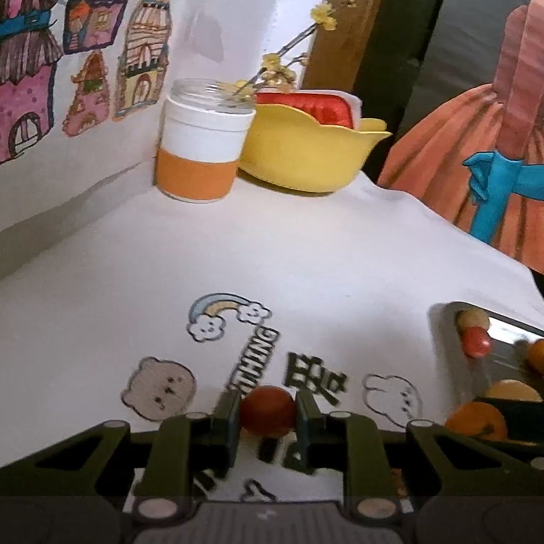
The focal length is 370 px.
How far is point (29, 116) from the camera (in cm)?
15.9
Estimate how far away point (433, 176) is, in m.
0.717
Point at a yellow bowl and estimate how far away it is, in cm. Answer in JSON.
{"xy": [315, 154], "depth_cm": 36.0}
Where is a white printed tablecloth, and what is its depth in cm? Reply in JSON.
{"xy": [315, 263], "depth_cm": 31.0}
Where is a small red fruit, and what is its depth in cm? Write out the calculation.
Position in the image: (268, 409)
Edges: (268, 385), (268, 437)
Size in pixels = 437 - 385 = 52 px
Actual size ~ 2.2 cm
Depth = focal length * actual size / size in pixels = 370 * 2.2 / 52 = 15.7 cm
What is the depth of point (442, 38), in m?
0.536
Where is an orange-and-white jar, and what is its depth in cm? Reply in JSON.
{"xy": [204, 147], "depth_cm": 30.2}
